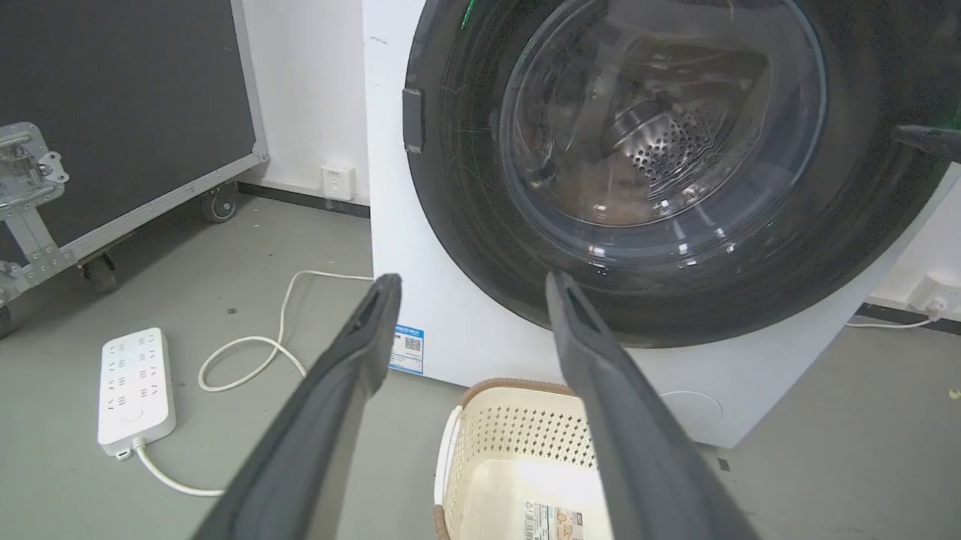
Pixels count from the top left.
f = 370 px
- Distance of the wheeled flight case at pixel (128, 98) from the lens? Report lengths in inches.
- 27.5 in.
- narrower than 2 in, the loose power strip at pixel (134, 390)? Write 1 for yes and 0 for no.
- 0
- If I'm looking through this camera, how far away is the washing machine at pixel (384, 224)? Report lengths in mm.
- 492 mm.
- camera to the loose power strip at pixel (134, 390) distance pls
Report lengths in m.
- 0.578 m.
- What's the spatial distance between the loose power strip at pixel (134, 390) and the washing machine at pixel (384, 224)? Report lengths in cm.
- 51.7 cm.
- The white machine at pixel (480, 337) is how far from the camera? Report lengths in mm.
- 566 mm.
